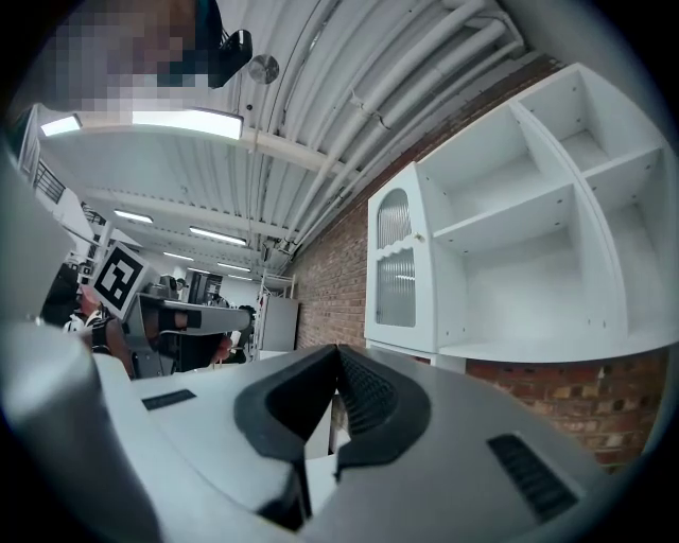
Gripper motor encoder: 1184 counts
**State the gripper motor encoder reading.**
1184 counts

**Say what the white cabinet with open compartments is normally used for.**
storing or displaying items

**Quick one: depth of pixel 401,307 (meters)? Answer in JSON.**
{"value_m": 0.47}

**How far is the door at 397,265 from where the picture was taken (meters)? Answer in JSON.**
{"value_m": 0.52}

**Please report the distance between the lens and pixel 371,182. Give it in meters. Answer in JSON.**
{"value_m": 1.36}

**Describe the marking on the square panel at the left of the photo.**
black-and-white square fiducial marker

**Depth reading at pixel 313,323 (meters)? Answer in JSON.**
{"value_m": 1.90}

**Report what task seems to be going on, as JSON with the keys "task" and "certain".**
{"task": "unclear, possibly working with the white cabinet", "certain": false}

